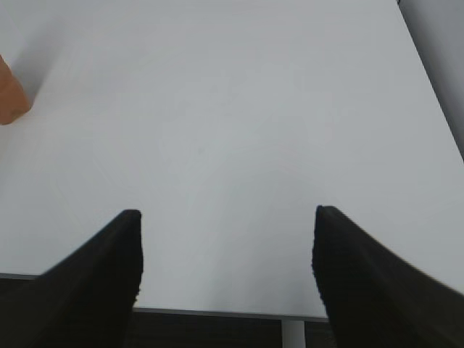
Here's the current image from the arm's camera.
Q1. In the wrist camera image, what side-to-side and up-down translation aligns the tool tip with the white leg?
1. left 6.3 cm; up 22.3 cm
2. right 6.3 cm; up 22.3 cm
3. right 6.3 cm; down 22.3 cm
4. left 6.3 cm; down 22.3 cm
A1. 3

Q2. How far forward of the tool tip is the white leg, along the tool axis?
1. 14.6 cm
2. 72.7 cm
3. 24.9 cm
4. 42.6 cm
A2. 1

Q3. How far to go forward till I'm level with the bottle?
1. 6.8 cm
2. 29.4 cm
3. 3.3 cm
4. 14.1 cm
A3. 2

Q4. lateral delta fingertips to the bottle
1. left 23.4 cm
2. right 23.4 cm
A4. 1

